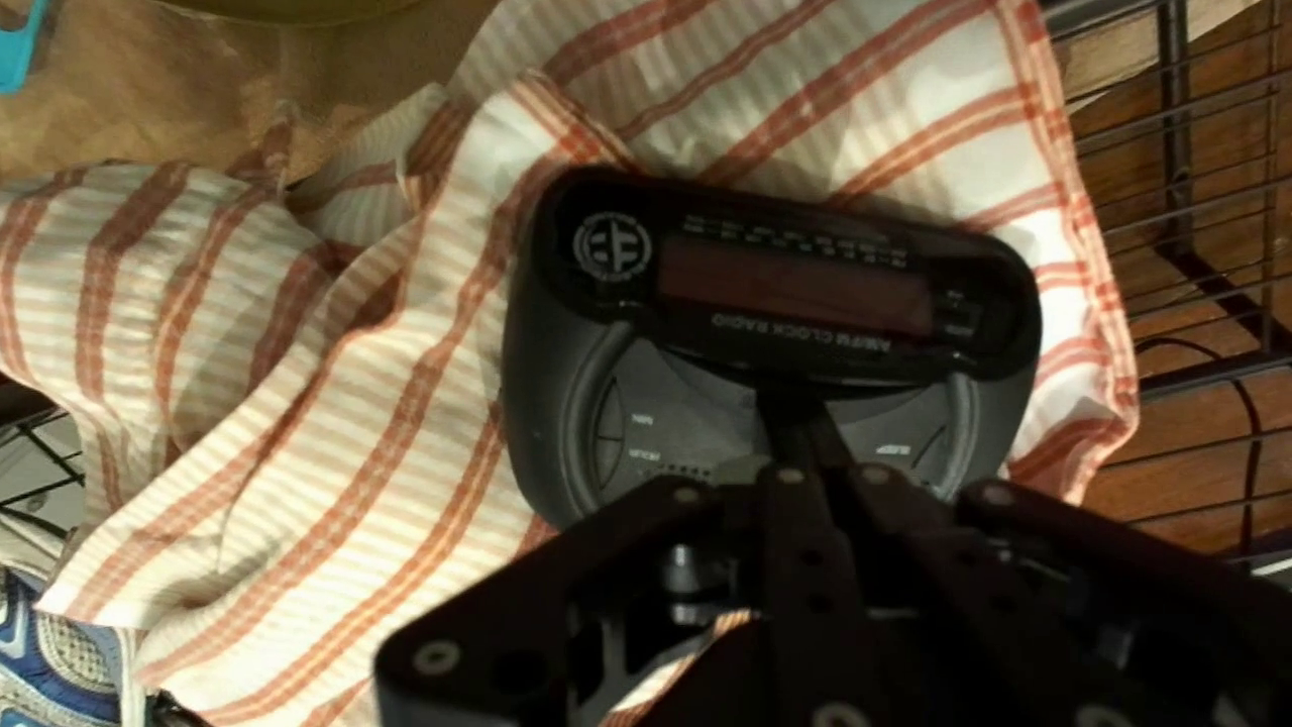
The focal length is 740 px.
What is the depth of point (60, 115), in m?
0.541
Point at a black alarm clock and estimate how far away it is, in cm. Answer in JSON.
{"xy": [702, 294], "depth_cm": 17.9}
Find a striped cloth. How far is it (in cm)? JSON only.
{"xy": [253, 326], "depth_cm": 19.9}
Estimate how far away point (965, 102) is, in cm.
18.3
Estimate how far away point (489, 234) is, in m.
0.191
